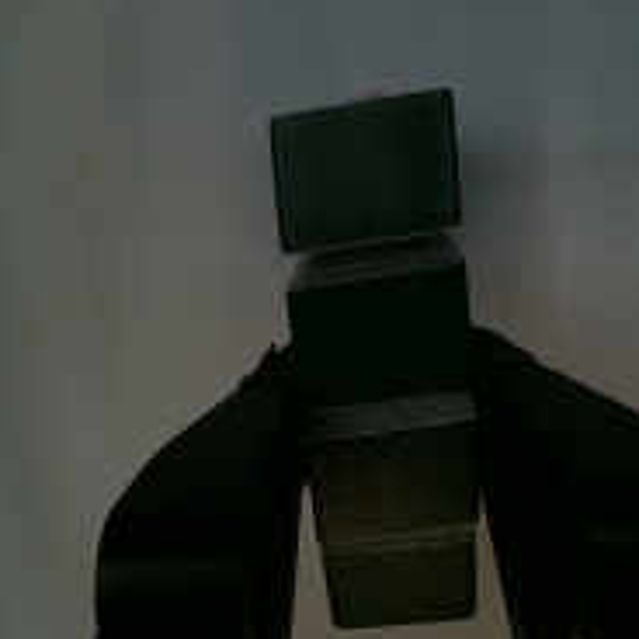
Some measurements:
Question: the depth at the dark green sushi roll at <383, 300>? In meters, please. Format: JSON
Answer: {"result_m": 0.093}

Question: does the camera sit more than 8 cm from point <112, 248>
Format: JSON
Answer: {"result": true}

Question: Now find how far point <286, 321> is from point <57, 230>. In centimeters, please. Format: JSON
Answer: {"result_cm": 7.4}

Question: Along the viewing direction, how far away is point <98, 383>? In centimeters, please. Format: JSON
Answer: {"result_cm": 17.8}

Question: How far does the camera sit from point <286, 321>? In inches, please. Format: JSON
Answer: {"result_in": 6.4}

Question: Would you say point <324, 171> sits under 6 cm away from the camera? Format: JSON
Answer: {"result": false}

